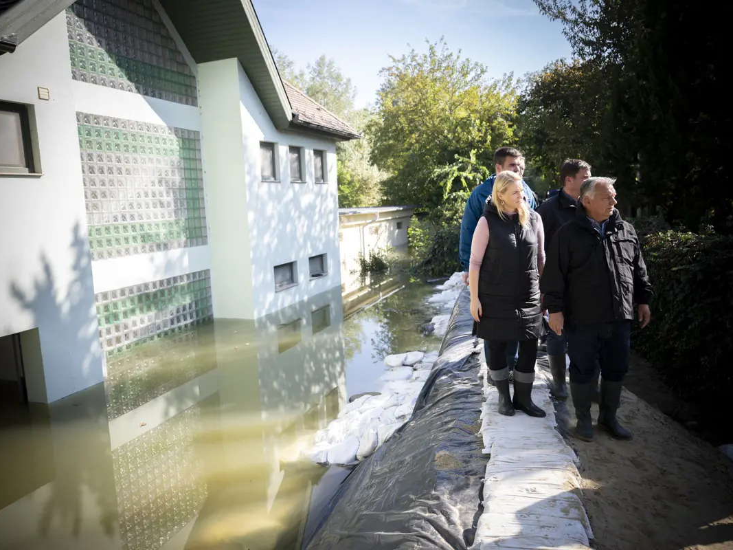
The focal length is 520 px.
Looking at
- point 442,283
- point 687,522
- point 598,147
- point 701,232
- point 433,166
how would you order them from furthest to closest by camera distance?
point 433,166, point 442,283, point 598,147, point 701,232, point 687,522

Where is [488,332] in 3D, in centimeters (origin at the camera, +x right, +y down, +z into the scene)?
(91, 43, 392)

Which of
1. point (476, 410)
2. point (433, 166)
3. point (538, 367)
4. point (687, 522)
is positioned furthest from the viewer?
point (433, 166)

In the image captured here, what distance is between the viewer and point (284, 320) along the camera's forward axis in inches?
463

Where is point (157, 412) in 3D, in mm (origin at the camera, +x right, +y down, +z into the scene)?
(-2732, 1791, 6790)

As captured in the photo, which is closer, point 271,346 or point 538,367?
point 538,367

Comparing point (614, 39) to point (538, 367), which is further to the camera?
point (614, 39)

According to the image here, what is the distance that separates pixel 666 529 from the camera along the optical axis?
2988mm

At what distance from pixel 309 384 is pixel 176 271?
436cm

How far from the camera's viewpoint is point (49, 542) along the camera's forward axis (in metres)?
4.11

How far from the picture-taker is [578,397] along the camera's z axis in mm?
3873

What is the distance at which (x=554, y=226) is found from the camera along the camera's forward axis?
4775 mm

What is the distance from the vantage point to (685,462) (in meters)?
3.76

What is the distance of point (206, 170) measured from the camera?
37.2ft

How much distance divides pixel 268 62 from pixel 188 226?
381cm

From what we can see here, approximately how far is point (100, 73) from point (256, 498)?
300 inches

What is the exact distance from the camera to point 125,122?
9230mm

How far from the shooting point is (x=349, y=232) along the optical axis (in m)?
19.0

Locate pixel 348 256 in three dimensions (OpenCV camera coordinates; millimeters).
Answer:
(-657, -686, 19005)

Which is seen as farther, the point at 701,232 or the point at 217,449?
the point at 701,232

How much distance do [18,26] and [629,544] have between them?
25.5ft

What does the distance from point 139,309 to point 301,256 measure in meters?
4.92

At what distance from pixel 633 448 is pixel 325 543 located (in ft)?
7.65
